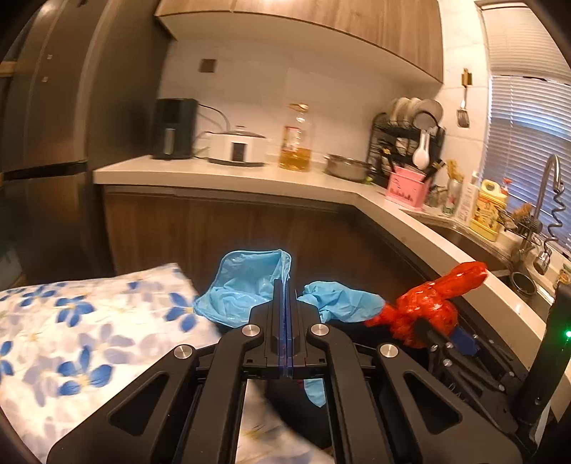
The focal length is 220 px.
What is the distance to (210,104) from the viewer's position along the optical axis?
39.69 inches

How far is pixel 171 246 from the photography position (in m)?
0.743

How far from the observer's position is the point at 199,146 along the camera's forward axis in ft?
3.375

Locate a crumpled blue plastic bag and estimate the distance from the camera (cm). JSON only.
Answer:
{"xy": [246, 286], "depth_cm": 14.7}

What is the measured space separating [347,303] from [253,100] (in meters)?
1.209

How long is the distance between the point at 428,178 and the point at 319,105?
30.66 inches

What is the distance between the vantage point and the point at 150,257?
0.745m

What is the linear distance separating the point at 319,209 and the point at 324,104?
0.748 metres

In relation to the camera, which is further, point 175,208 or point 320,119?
point 320,119

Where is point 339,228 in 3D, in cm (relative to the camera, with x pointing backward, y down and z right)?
(-82.4, -2.0, 21.2)

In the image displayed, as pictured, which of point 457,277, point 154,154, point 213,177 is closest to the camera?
point 457,277

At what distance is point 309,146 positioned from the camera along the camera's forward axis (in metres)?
1.013

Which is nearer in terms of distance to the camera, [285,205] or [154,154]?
[285,205]

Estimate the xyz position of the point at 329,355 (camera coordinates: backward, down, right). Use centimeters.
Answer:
(-6.6, 4.1, 1.6)

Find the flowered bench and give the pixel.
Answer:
(71, 321)

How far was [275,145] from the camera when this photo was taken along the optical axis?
116.4cm

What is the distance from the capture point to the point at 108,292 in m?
0.329

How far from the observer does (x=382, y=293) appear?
0.586 meters

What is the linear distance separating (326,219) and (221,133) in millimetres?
569
